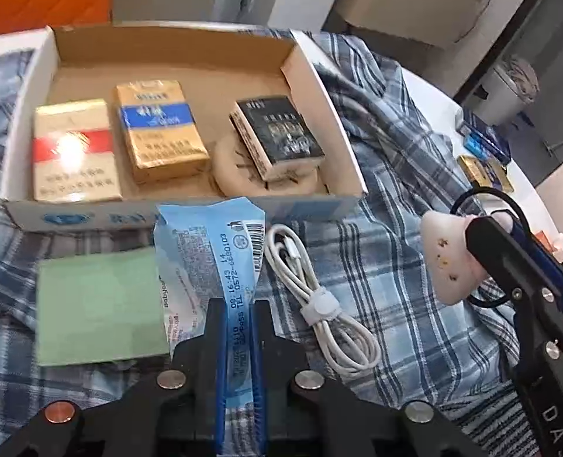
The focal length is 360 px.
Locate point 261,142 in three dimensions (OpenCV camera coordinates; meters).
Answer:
(-0.013, -0.059, 0.240)

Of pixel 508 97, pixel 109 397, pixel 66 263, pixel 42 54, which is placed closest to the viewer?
pixel 109 397

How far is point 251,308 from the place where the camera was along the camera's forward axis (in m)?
0.12

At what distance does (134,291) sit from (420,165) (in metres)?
0.26

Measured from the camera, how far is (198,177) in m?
0.25

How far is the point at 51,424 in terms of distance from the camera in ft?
0.18

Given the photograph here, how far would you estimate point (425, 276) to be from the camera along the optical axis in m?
0.28

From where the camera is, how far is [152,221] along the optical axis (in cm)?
21.0

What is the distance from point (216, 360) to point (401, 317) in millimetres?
204

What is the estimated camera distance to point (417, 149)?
31.3 cm

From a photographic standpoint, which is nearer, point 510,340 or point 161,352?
point 161,352

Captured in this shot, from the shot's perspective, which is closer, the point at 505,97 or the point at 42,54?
the point at 42,54

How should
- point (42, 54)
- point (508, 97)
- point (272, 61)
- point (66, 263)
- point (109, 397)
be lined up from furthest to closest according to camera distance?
point (508, 97)
point (272, 61)
point (42, 54)
point (66, 263)
point (109, 397)

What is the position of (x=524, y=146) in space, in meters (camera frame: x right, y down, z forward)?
(1.998, -0.626, 2.381)

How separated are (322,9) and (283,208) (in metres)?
1.24

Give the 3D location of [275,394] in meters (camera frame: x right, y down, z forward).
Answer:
(-0.001, 0.039, 0.078)

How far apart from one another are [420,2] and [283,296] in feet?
5.05

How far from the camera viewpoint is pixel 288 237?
0.782ft

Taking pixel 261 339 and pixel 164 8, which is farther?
pixel 164 8

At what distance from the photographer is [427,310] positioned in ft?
0.88

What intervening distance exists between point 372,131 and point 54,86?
0.29m

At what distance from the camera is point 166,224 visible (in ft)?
0.43

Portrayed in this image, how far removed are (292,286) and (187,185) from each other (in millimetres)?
101
